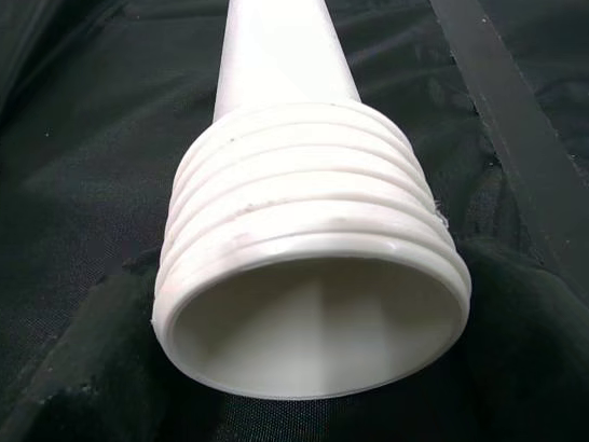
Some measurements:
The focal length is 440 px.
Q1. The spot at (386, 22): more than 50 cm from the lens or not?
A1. nope

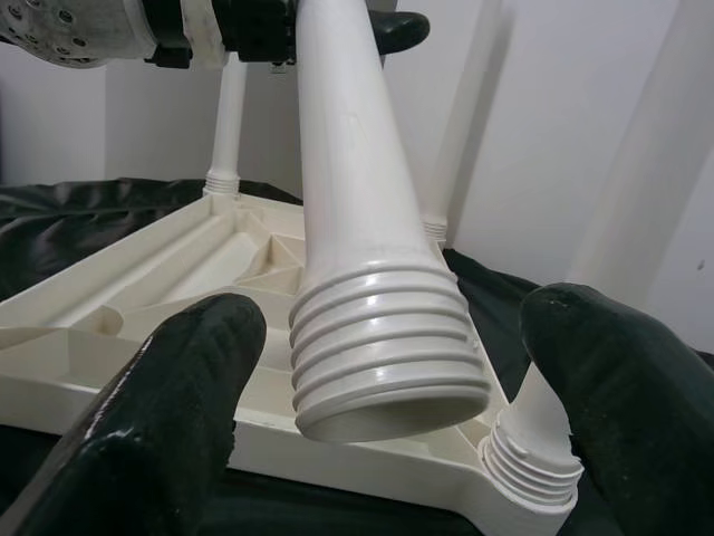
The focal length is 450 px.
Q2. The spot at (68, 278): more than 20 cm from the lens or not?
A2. yep

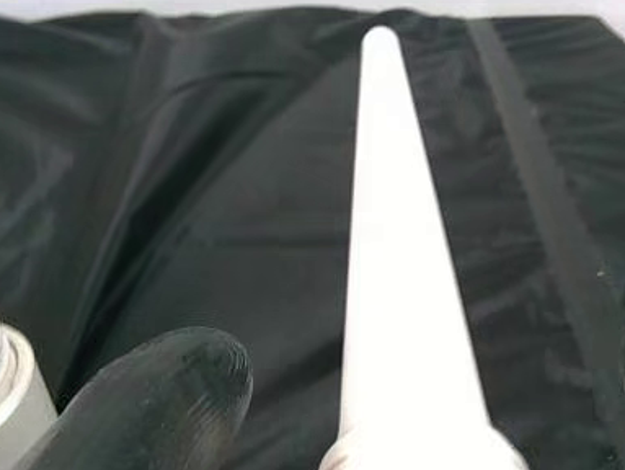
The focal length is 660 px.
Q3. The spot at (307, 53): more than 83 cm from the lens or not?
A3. nope

